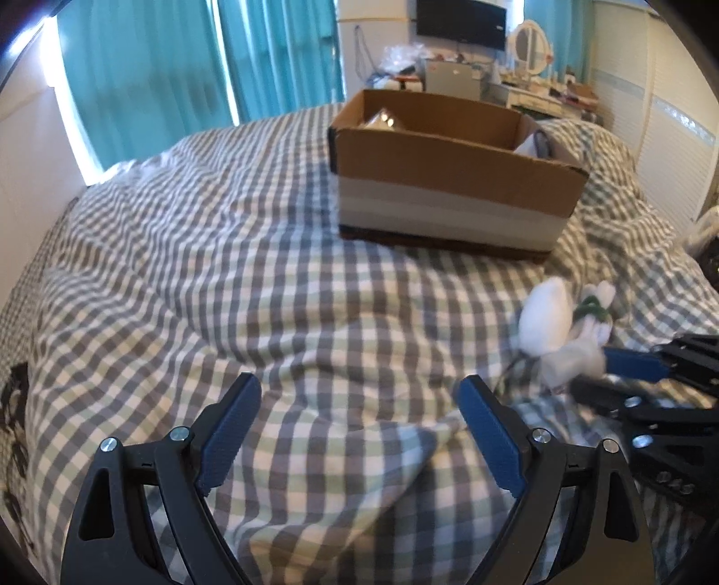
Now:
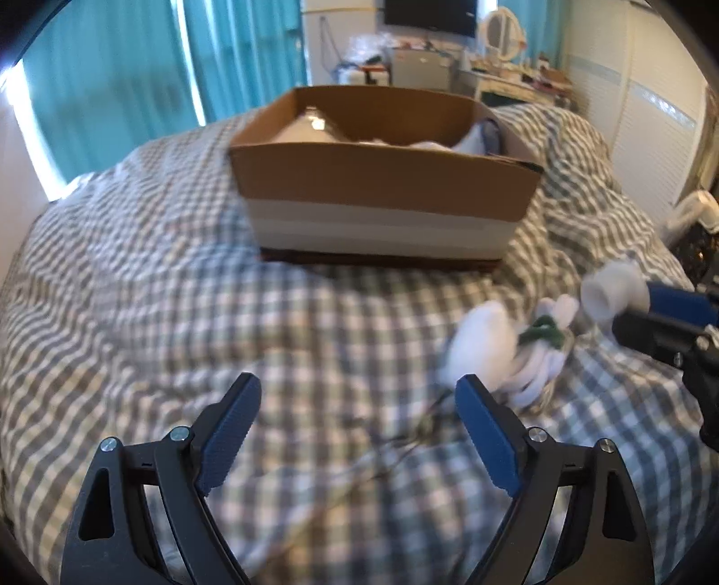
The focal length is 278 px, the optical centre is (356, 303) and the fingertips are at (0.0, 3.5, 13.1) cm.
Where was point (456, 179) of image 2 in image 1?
[523, 177]
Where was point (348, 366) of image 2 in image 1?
[434, 331]
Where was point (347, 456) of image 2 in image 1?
[435, 413]
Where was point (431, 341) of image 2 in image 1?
[502, 313]
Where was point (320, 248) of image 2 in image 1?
[401, 230]
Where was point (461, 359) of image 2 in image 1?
[531, 325]
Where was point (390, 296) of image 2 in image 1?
[464, 275]
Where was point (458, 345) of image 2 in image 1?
[528, 314]
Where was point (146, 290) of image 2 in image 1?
[220, 258]
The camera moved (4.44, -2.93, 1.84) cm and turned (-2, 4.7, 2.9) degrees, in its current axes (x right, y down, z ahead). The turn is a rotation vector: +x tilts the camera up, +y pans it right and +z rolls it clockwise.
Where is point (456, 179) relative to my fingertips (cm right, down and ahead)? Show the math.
Same point in image 1: (523, 177)
Lens distortion: too large to triangulate
Depth by eye ~ 15.2 cm
Right of the camera ~ 6.2 cm
Down from the camera ~ -7.6 cm
Offset = (right, down, depth) - fingertips = (6.2, -7.6, 15.2) - (0.0, 3.5, 13.1) = (6.2, -11.1, 2.1) cm
Between the fingers? no
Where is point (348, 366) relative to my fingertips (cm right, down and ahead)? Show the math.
Same point in image 1: (434, 331)
Lens distortion: small
With the camera's turn undone = (434, 331) rotated by (2, -4.7, -2.9) degrees = (411, 317)
Shift in x = 411 - 348 = 63 px
Pixels from centre = 411 - 356 = 55 px
Depth = (focal length * move right - pixels from centre * move ahead) / shift = (278 * 4.44 - 55 * 1.84) / 63 = (1234.32 - 101.2) / 63 = 1133.12 / 63 = 18.0 cm
Right of the camera = (x - centre x) * depth / focal length = (348 - 356) * 18.0 / 278 = -0.5 cm
Down from the camera = (y - centre y) * depth / focal length = (366 - 303) * 18.0 / 278 = 4.1 cm
Offset = (right, down, depth) - fingertips = (-0.5, 4.1, 18.0) - (0.0, 3.5, 13.1) = (-0.5, 0.6, 4.9) cm
Between the fingers? no
